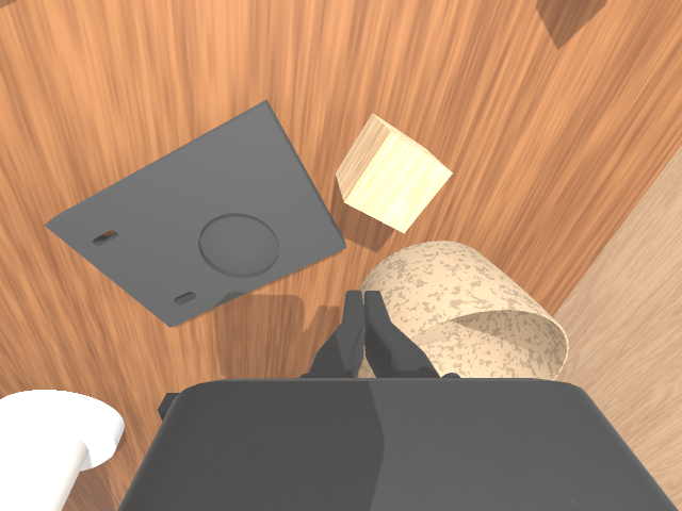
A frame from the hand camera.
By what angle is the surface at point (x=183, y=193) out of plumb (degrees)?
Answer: 90
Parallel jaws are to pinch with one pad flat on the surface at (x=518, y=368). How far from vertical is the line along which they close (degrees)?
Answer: 85
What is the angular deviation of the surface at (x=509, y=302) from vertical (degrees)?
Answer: 1
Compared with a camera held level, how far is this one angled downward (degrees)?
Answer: 54
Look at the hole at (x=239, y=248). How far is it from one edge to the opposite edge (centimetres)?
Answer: 4
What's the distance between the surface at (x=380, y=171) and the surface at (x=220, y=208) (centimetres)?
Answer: 8
